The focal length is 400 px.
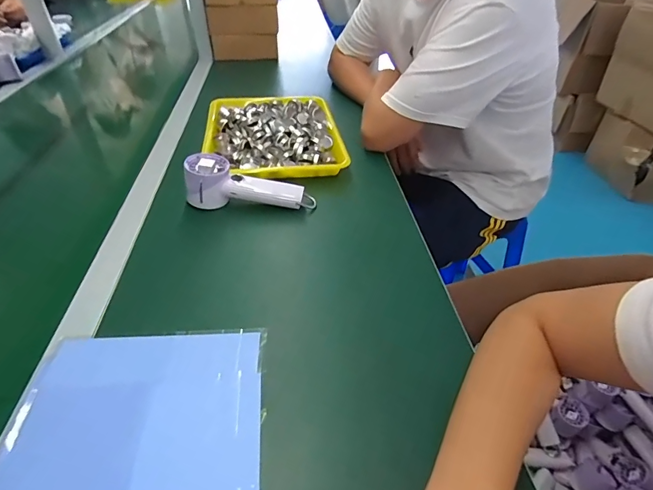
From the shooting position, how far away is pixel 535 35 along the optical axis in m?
0.68

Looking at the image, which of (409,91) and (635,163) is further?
(635,163)

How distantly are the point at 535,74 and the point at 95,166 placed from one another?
6.273 feet

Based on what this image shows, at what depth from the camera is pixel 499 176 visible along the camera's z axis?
88.2 centimetres

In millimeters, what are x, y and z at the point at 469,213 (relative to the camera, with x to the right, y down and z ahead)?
(322, -71, 886)

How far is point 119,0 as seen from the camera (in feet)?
6.93

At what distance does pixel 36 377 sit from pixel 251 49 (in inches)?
42.60

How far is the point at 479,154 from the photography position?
0.85 meters

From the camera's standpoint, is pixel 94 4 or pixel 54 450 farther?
pixel 94 4

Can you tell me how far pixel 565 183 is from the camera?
1990mm

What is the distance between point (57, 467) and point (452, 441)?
32.7 cm

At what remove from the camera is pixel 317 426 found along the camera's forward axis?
64.0 cm

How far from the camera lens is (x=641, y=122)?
1858mm

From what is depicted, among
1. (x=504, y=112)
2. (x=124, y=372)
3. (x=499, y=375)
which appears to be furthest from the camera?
(x=504, y=112)

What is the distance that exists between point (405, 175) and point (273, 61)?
627 millimetres

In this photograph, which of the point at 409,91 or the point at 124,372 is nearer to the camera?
the point at 124,372

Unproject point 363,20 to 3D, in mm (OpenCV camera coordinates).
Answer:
(89, -529, 940)

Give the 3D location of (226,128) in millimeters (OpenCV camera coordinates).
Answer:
(-189, -221, 764)

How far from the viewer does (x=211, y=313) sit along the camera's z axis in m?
0.64

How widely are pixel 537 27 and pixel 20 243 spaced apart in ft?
6.78

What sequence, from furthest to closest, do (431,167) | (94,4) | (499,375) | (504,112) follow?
1. (94,4)
2. (431,167)
3. (504,112)
4. (499,375)

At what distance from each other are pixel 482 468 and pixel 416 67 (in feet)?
2.01

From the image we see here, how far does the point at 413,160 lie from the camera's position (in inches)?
36.85
